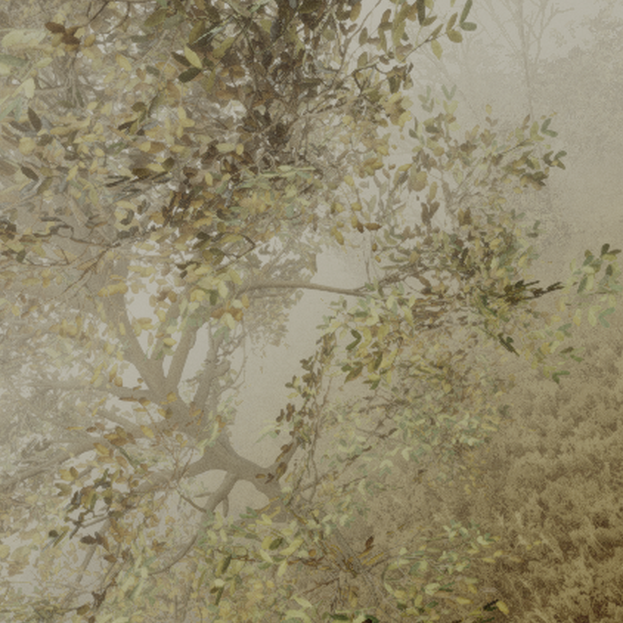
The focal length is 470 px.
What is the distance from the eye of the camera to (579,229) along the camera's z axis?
13274 millimetres

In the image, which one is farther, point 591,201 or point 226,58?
point 591,201

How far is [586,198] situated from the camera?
15.3 metres

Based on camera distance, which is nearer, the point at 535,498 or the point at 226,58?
the point at 226,58

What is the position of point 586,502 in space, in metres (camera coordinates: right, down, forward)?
(4.11, 2.86, 6.37)

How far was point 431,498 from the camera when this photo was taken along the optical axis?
9006 millimetres

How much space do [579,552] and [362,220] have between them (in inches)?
559

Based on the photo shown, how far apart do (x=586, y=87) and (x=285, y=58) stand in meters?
17.1

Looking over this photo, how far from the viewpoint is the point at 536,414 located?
881 cm

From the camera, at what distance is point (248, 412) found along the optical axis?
18524 millimetres

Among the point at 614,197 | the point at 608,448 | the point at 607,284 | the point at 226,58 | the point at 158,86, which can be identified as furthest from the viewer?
the point at 614,197

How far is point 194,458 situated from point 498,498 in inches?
538

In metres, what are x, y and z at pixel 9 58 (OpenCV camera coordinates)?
(-1.60, -1.34, 2.91)

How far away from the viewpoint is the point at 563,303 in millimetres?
4236

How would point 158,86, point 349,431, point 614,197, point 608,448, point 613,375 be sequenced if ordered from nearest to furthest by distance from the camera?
point 158,86
point 349,431
point 608,448
point 613,375
point 614,197

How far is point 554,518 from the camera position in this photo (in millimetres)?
6928

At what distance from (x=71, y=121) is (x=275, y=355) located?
19471mm

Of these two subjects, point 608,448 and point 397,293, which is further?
point 608,448

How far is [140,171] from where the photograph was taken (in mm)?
2711

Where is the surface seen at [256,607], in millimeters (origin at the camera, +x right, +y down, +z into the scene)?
(-536, 2945, 4459)

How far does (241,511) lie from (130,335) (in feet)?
25.6

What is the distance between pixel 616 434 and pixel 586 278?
4.70m
